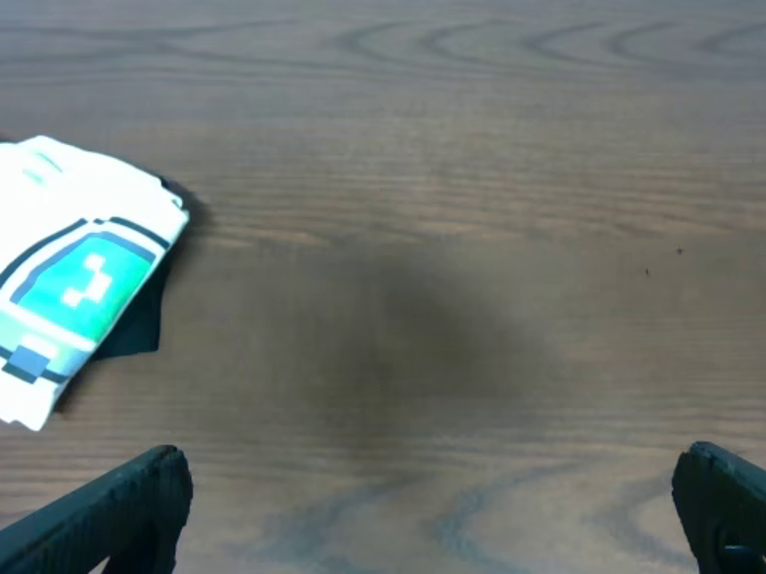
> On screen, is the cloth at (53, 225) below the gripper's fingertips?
No.
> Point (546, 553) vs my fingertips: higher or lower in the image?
In the image, point (546, 553) appears lower than the fingertips.
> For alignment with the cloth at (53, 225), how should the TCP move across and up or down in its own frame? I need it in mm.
The gripper should go 246 millimeters left and 37 millimeters down.
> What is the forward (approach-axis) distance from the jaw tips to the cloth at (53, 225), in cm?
Something like 24.3 centimeters.
